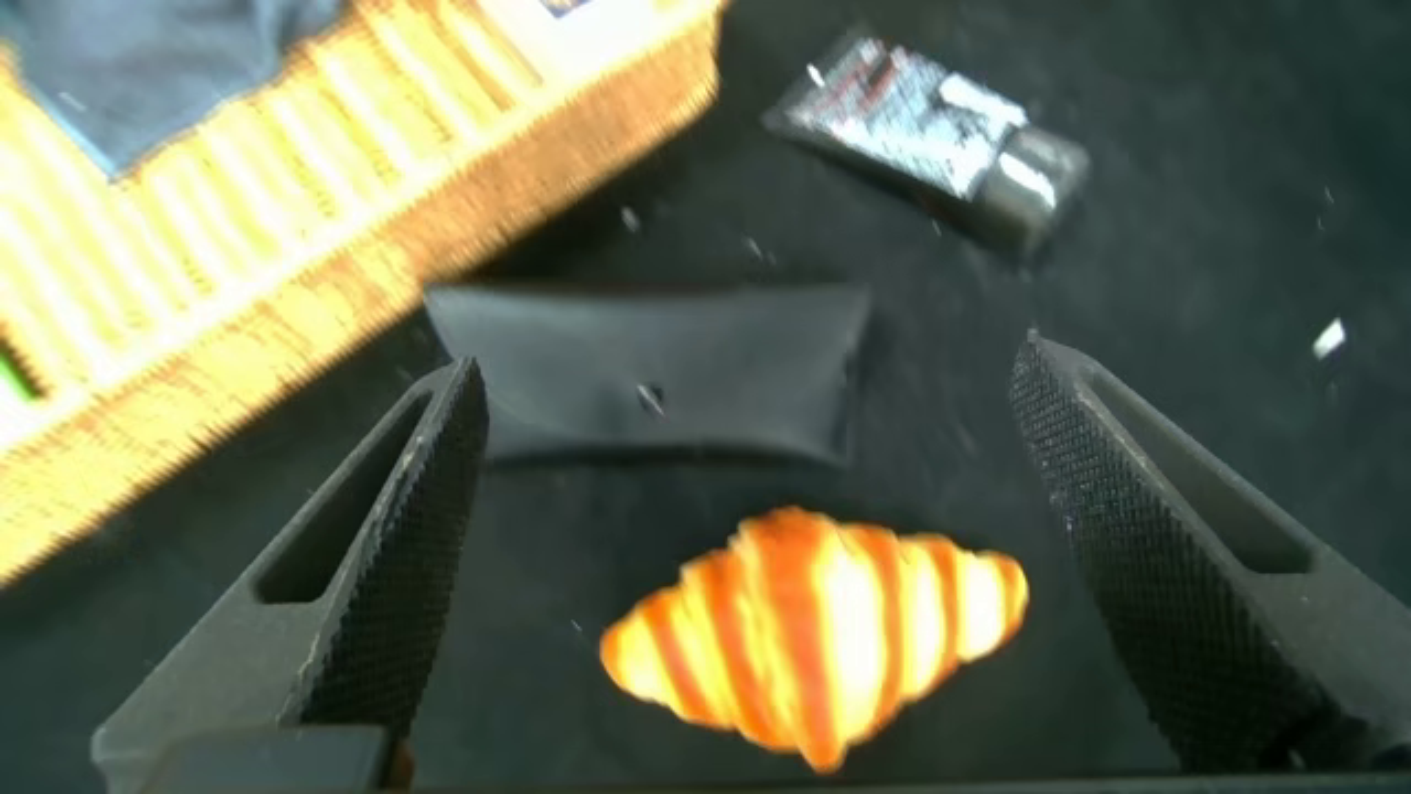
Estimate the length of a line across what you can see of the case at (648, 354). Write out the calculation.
Real size ≈ 5.9 cm
Endpoints: (648, 292), (648, 451)
Apparent size = 451 - 292 = 159 px
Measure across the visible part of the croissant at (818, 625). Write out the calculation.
Real size ≈ 8.3 cm
Endpoints: (740, 521), (890, 721)
Apparent size = √((890 - 740)² + (721 - 521)²) = 250 px
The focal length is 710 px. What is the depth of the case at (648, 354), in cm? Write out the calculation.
Distance from the camera = focal length × real size / apparent size = 710 × 5.9 / 159 = 26.3 cm
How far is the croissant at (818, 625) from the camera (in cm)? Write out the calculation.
Distance from the camera = focal length × real size / apparent size = 710 × 8.3 / 250 = 23.6 cm
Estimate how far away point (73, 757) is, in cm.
25.0
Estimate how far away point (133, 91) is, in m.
0.300
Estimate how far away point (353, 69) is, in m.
0.317
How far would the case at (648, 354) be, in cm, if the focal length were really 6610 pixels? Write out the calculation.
Distance from the camera = focal length × real size / apparent size = 6610 × 5.9 / 159 = 245.3 cm
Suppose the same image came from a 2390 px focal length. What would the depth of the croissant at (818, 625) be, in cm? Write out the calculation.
Distance from the camera = focal length × real size / apparent size = 2390 × 8.3 / 250 = 79.3 cm
